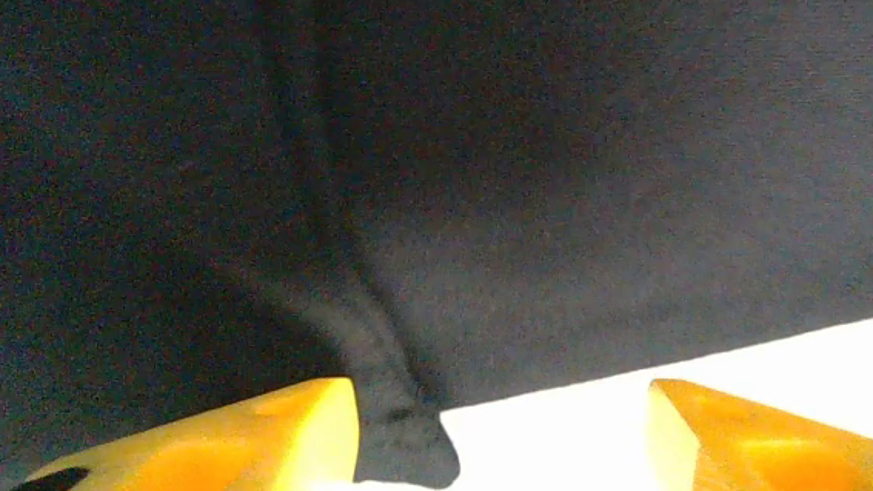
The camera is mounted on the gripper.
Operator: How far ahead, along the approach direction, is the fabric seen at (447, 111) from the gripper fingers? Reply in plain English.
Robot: The fabric seen at (447, 111) is 12 millimetres ahead.
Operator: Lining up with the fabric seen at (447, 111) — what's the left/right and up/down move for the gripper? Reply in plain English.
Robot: Translate 8 millimetres left and 45 millimetres up.
